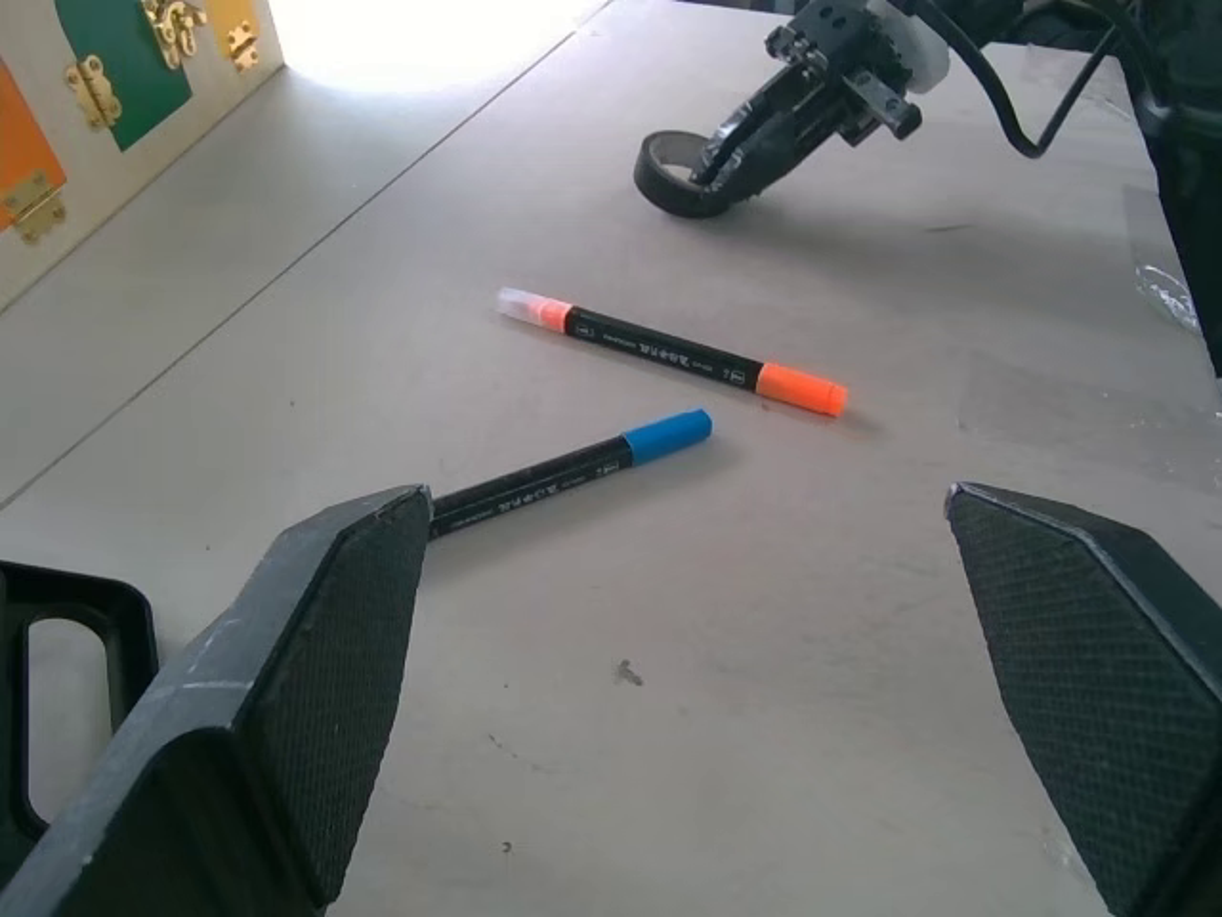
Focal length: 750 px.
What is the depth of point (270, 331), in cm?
30.3
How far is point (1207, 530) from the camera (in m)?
0.24
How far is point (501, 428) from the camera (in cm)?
26.6
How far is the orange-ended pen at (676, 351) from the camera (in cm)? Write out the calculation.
Physical span: about 14.6 cm
Opposite edges: (498, 298), (844, 401)
Apparent span = sqrt((844 - 498)^2 + (401 - 298)^2) = 361 px
Distance from the camera = focal length * physical span / apparent span = 750 * 14.6 / 361 = 30.3 cm
